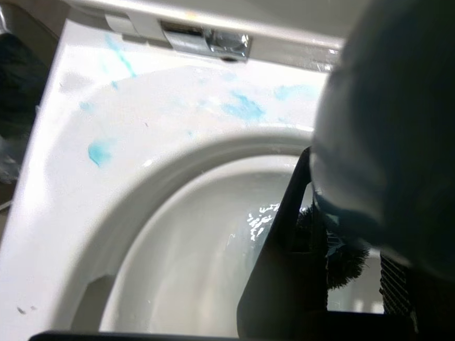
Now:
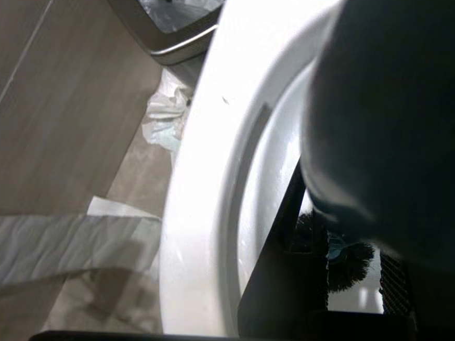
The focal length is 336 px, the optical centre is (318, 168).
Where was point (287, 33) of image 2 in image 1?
[93, 217]
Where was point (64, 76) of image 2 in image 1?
out of view
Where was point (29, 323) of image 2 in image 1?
out of view
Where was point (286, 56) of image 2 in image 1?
[99, 239]
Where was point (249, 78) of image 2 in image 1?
[52, 277]
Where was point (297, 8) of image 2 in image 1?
[103, 186]
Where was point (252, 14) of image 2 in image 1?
[51, 201]
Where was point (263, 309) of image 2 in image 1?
on the gripper
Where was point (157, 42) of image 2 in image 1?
out of view
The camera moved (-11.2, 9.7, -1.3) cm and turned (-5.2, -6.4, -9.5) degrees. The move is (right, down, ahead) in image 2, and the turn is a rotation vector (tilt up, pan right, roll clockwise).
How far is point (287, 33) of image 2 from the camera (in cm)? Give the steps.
Match in image 1: (93, 217)
Lens distortion: small
Corrected for the turn = (93, 217) rotated by (5.2, 6.4, 9.5) degrees = (142, 152)
Parallax in x = 142 - 287 = -145 px
Pixels from centre = 142 - 318 = -176 px
Depth = (focal length * move right - pixels from centre * move ahead) / parallax = (336 * (-11.2) - (-176) * (-1.3)) / (-145) = (-3763.2 - 228.8) / (-145) = -3992 / (-145) = 27.5 cm
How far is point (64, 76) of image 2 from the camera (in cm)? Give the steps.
Match in image 1: out of view, so can't triangulate
Depth ≈ 51.3 cm
